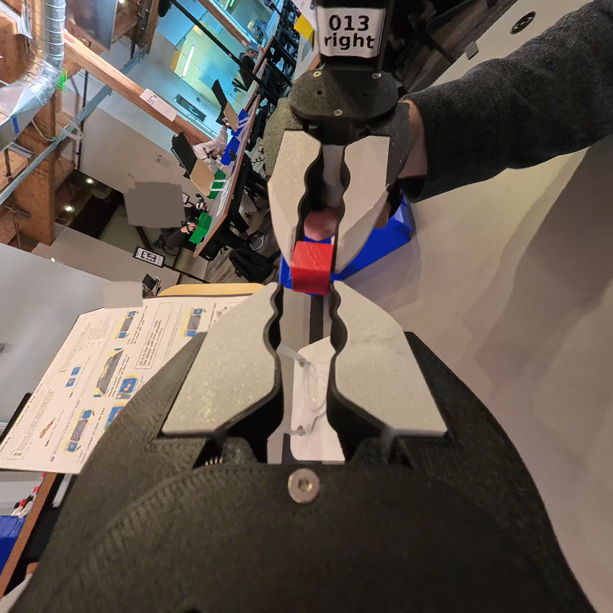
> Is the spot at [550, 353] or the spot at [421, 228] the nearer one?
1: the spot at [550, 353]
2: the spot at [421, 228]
1: the spot at [550, 353]
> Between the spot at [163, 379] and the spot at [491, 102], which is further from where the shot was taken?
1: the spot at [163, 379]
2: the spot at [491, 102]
2: the spot at [491, 102]
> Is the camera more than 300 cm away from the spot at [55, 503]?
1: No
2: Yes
1: No
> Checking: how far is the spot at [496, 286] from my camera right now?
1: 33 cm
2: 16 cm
1: 33 cm
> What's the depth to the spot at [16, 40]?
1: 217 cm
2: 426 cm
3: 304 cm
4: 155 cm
3: 304 cm
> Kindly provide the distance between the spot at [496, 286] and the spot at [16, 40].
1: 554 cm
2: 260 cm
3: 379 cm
1: 554 cm
